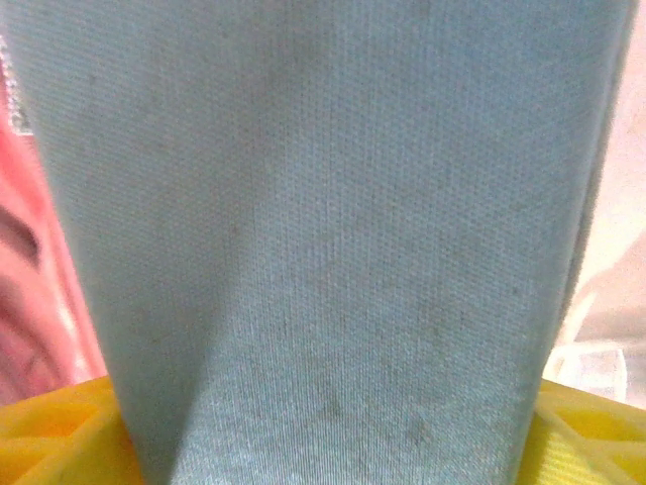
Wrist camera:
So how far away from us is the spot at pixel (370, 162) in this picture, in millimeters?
52 millimeters
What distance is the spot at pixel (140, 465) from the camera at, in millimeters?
67 millimeters
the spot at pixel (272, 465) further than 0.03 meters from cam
Yes
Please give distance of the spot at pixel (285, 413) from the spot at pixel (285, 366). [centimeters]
0.8 centimeters
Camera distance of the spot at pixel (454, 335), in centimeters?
5.7 centimeters
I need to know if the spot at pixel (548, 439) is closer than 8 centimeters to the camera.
Yes
